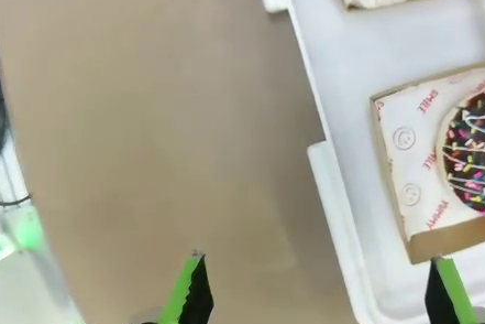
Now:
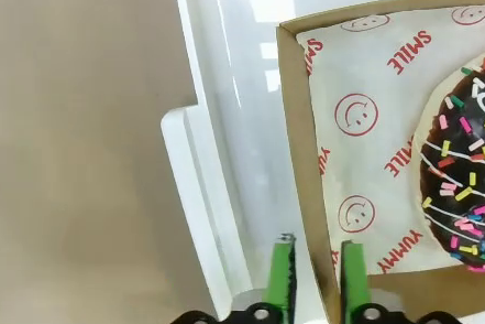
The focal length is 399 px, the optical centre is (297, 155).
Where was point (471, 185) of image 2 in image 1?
[469, 162]
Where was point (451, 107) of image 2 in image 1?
[453, 126]
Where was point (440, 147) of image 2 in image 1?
[451, 146]
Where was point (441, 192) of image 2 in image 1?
[455, 169]
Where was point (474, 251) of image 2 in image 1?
[478, 199]
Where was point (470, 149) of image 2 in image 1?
[466, 144]
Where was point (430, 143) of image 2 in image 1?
[446, 145]
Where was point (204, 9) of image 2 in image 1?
[321, 89]
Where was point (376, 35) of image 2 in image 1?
[411, 96]
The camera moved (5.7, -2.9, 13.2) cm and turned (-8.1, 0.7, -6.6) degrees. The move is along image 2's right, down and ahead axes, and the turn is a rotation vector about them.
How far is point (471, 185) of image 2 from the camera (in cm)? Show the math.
In image 1: (469, 162)
Lens distortion: too large to triangulate
Depth ≈ 13.0 cm
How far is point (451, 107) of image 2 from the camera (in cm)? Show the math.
In image 1: (453, 126)
Lens distortion: too large to triangulate
Depth ≈ 13.1 cm
